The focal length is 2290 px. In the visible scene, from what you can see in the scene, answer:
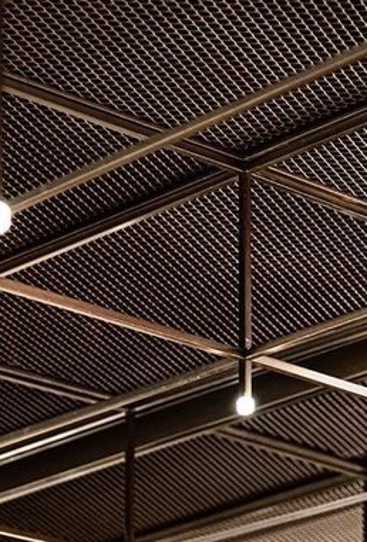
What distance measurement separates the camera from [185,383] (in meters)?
13.6

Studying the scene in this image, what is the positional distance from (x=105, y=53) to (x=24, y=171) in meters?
1.27

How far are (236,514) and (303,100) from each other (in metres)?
6.18

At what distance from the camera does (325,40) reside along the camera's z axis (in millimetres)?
10271

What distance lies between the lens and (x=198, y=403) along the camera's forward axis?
1498 cm

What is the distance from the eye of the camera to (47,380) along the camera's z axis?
14.1m

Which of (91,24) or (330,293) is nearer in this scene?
(91,24)

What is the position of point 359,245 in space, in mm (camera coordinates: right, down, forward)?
(937, -137, 12235)

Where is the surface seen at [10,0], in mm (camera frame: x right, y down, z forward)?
(-746, -1166, 9970)

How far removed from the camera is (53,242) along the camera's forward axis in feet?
40.3

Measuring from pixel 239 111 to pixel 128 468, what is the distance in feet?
17.8

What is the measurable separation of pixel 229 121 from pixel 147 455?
192 inches

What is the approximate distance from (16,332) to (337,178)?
2698 mm

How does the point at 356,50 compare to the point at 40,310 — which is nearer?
the point at 356,50

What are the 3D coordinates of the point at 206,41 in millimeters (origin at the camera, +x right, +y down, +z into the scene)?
(105, -1025, 10319)

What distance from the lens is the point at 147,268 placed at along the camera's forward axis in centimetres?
1258

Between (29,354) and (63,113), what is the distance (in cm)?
314

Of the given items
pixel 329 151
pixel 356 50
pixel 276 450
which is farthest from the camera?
pixel 276 450

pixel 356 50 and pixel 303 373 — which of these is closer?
pixel 356 50

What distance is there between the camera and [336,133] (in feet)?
36.5

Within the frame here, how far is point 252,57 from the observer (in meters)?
10.4

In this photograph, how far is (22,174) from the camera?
37.9 feet

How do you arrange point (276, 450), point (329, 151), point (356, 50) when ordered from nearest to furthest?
point (356, 50)
point (329, 151)
point (276, 450)
